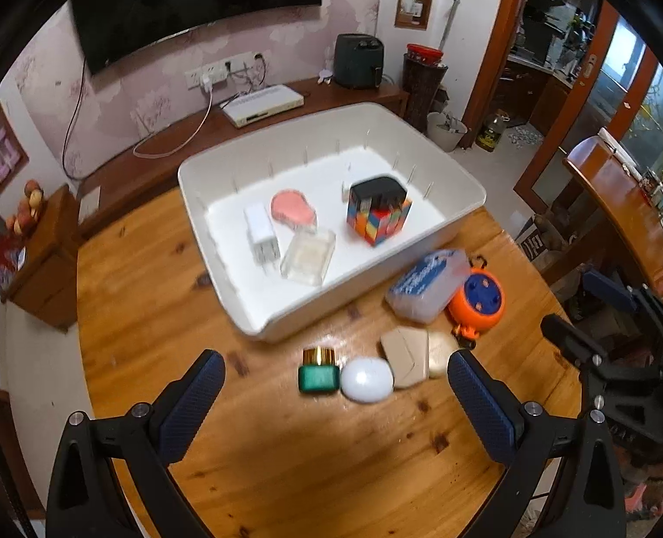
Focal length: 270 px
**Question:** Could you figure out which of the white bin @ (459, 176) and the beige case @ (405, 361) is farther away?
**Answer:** The white bin

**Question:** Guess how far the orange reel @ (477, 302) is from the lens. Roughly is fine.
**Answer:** 10 inches

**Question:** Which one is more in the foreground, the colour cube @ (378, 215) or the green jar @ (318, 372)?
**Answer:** The green jar

